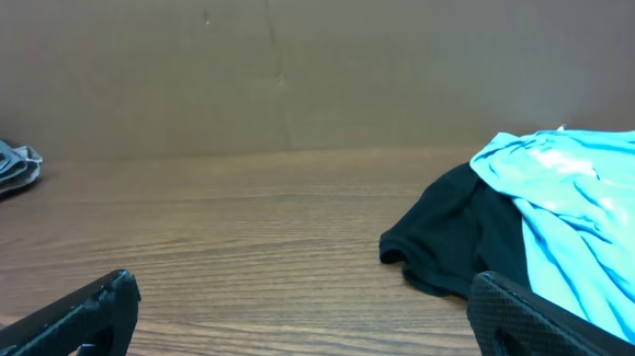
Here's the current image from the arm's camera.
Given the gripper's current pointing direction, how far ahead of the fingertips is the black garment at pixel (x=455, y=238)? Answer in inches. roughly 8.7 in
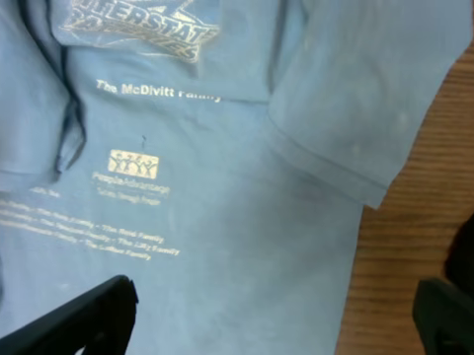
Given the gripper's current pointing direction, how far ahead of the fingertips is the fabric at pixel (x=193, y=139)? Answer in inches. roughly 6.0 in
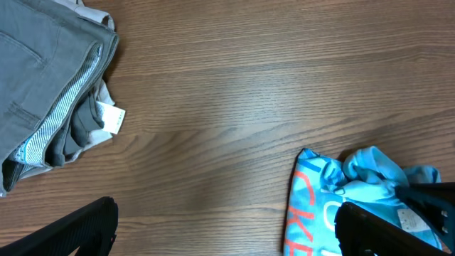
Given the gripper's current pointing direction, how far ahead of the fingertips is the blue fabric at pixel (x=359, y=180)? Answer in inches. roughly 6.9 in
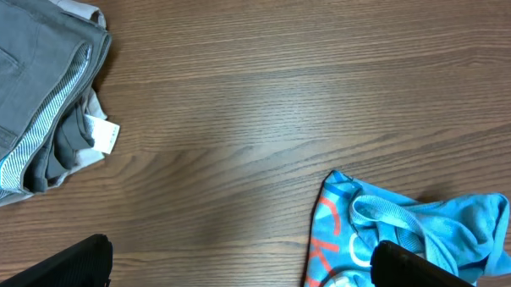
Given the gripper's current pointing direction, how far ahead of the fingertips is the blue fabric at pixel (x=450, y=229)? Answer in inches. roughly 5.9 in
